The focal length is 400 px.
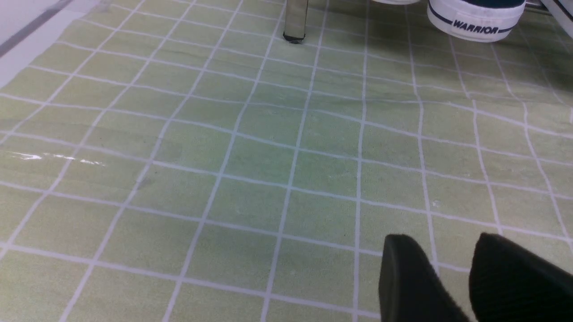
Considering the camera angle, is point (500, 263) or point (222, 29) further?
point (222, 29)

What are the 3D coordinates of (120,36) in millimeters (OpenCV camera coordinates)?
(-158, -121, 380)

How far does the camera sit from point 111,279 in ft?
0.71

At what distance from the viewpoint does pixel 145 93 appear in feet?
1.07

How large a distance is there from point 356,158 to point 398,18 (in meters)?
0.25

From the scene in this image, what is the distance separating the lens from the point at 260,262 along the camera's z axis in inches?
9.23

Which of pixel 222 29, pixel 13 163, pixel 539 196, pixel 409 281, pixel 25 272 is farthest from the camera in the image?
pixel 222 29

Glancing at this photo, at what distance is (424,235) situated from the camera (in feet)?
0.85

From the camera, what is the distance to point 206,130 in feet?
1.00

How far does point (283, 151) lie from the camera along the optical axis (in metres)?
0.30

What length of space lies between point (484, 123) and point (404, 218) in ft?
0.46

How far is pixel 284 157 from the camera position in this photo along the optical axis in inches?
11.63

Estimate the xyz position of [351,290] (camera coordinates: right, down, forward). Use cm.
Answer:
(3.5, 7.1, 22.9)

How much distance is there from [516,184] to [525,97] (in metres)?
0.13

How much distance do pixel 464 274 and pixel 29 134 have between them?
301 millimetres

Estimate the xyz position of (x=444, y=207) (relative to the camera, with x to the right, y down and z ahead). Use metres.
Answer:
(0.108, 0.029, 0.280)

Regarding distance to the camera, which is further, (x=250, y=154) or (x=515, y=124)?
(x=515, y=124)

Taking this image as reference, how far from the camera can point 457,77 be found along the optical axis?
400mm

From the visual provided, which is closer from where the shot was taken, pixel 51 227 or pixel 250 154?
pixel 51 227

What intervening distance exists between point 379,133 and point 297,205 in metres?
0.11

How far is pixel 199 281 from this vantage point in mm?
222

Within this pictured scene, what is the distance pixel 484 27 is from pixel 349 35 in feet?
0.53

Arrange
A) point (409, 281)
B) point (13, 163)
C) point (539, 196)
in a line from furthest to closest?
1. point (539, 196)
2. point (13, 163)
3. point (409, 281)
